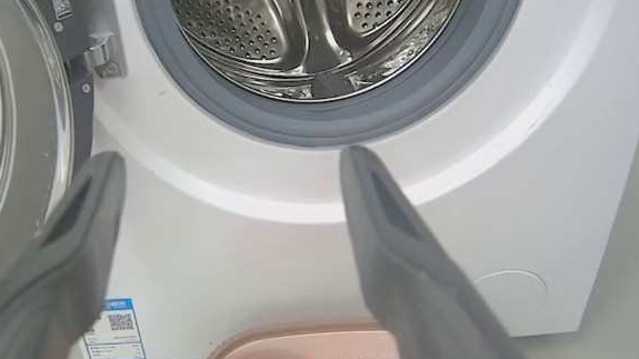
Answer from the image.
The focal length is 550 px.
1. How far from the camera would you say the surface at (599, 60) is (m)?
About 0.512 metres
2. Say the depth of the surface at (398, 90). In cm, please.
About 54.0 centimetres
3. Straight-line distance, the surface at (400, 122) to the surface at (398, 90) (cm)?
About 3.2 centimetres
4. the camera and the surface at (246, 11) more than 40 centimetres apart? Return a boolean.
True
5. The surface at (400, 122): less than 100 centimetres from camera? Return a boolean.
True
